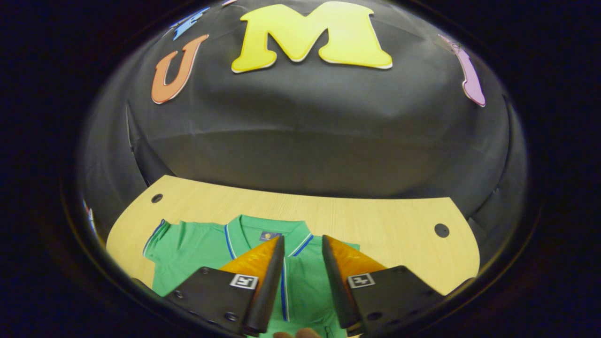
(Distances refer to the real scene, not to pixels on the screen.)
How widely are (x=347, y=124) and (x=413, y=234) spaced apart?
0.315 meters

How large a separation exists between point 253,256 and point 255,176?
31.6 centimetres

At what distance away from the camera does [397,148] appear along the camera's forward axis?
0.285 m

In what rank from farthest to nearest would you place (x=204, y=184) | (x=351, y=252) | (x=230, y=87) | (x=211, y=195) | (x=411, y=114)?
(x=204, y=184) → (x=211, y=195) → (x=230, y=87) → (x=411, y=114) → (x=351, y=252)

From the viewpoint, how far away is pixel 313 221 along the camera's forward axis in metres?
0.312

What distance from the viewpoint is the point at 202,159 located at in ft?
1.282

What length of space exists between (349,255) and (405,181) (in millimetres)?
338

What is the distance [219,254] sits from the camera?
0.706 feet

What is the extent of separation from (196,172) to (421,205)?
2.368 ft

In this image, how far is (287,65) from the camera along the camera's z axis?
0.233 m

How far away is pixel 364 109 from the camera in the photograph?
10.05 inches

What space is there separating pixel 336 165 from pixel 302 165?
0.079 m

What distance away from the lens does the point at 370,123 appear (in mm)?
268

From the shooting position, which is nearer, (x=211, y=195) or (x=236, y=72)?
(x=236, y=72)

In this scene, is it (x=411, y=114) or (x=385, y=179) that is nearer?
(x=411, y=114)

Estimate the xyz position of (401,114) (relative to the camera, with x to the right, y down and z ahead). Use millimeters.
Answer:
(207, -138, 240)

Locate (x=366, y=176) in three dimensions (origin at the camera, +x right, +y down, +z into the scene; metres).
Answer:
(0.158, 0.011, 0.343)

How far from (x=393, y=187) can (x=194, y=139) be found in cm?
58.4

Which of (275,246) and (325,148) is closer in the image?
(275,246)

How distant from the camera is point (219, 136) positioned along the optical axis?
1.113 ft

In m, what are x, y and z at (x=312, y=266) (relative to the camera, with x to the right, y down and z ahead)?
(0.019, 0.180, 0.208)

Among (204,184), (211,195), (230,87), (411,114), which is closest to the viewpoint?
(411,114)

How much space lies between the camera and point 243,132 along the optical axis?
0.326 meters
